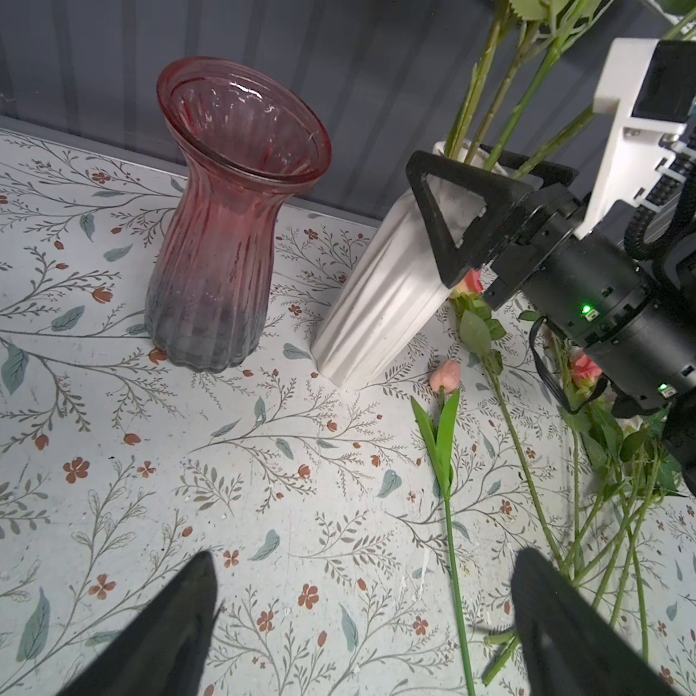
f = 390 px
<question>If someone blew on the stem seen at (455, 581) from the side facing away from the middle of the photo, which way would it drift in the image, left or right?</question>
<answer>left</answer>
<question>To spot the stem seen at (455, 581) near the beginning of an edge-to-edge sweep of the photo, should the sweep begin at the right or left edge?</question>
<answer>right</answer>
